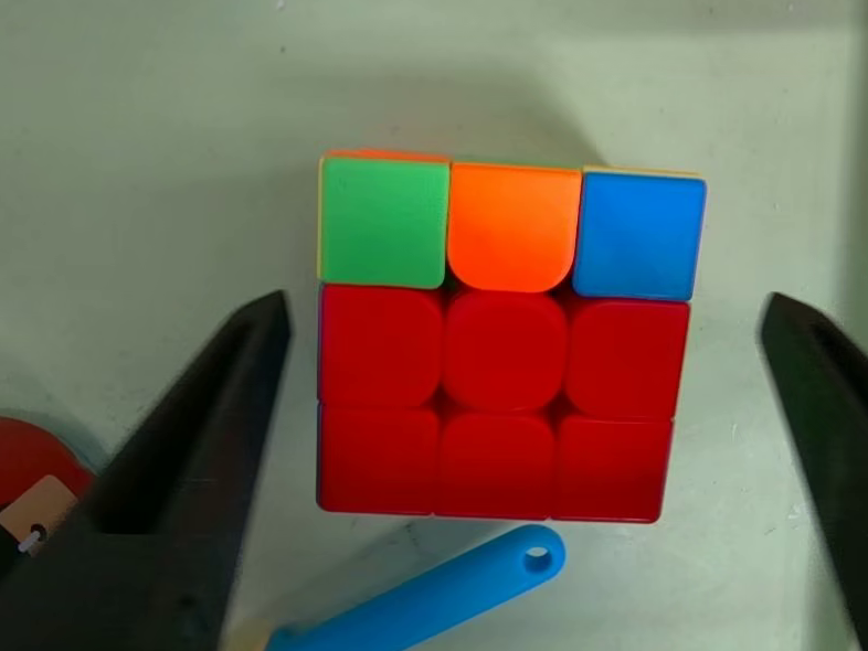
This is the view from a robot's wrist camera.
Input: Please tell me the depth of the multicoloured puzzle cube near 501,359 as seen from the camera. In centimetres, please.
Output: 10.5
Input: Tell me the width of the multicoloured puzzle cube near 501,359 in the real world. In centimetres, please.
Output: 5.3
